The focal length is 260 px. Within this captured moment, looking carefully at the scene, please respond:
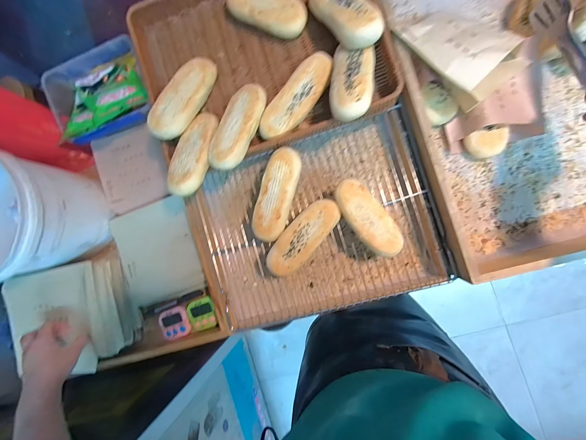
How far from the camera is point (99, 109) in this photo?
19.34 inches

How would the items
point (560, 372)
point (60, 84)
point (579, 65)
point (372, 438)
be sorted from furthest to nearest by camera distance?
1. point (560, 372)
2. point (60, 84)
3. point (579, 65)
4. point (372, 438)

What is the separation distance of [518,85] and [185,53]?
1.875 ft

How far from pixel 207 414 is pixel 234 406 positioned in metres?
0.188

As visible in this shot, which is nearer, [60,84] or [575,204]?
[575,204]

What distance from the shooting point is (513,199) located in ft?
1.438

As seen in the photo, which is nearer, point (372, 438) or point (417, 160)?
point (372, 438)

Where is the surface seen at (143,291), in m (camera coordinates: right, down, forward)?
(-0.325, 0.154, 0.561)

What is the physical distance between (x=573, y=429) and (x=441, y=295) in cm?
77.1

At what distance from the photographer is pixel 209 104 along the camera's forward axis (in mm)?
479

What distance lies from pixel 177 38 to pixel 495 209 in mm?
648

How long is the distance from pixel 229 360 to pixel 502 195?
1074 millimetres

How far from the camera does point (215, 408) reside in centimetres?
90.1

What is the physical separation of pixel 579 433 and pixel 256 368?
1492 millimetres

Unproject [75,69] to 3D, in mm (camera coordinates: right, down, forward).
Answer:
(-423, -292, 502)

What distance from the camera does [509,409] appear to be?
121.2 centimetres

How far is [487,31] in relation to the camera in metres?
0.370

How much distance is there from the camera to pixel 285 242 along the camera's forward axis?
43.2 cm

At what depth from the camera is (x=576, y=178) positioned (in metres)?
0.425

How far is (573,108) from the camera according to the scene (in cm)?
42.4

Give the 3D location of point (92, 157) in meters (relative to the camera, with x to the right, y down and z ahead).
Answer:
(-0.427, -0.134, 0.551)

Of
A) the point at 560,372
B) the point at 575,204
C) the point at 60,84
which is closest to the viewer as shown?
the point at 575,204

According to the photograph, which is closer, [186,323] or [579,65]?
[579,65]
